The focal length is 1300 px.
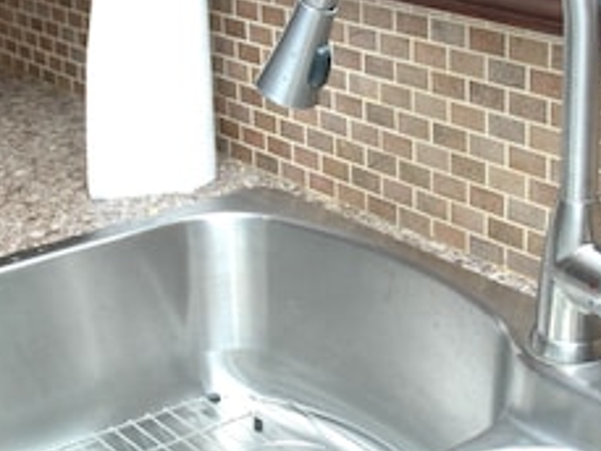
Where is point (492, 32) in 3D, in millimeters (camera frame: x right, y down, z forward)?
(181, -183, 1231)

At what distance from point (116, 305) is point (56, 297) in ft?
0.25

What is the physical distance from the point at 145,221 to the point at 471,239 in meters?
0.37

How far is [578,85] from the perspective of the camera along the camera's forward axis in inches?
38.9

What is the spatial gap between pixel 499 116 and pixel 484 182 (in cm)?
8

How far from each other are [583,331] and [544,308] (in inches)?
1.5

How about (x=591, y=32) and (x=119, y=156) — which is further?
(x=119, y=156)

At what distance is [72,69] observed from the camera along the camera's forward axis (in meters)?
1.96

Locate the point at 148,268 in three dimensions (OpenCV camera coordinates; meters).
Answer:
(-0.17, 0.05, 1.45)

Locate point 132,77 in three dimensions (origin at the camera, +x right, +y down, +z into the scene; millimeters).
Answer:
(-194, -171, 1489)

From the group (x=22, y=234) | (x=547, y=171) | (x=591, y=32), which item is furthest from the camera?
(x=22, y=234)

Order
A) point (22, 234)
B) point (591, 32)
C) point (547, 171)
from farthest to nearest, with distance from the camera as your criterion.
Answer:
point (22, 234) > point (547, 171) > point (591, 32)

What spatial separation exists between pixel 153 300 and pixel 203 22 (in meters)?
0.34

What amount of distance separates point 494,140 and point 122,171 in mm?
474

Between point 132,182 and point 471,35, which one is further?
point 132,182

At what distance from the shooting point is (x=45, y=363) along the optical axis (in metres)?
1.39

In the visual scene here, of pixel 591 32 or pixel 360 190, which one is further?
pixel 360 190

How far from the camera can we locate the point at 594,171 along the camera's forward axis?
40.2 inches

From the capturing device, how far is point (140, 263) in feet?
4.74

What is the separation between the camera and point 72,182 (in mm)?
1600

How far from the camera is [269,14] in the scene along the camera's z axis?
5.01 feet

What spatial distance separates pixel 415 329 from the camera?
4.32ft

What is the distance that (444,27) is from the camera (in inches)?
50.6
